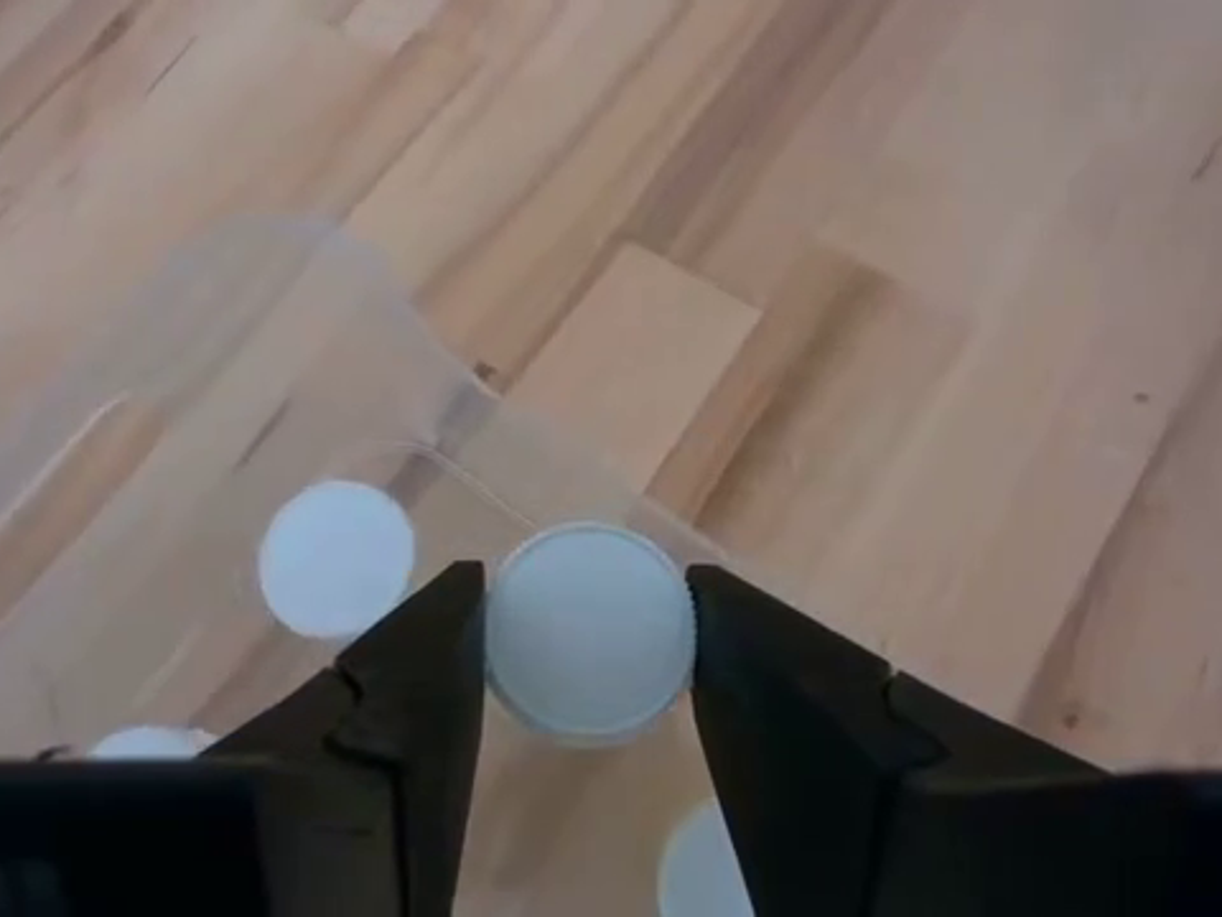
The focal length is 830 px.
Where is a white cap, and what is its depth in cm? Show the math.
Position in the image: (591, 610)
Edge pixels: (590, 523), (590, 745)
Apparent size = 745 - 523 = 222 px
Real size ≈ 2.6 cm
Depth = focal length × real size / apparent size = 830 × 2.6 / 222 = 9.7 cm
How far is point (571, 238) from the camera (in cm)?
22.1
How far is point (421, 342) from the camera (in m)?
0.214
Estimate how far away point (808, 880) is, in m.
0.071
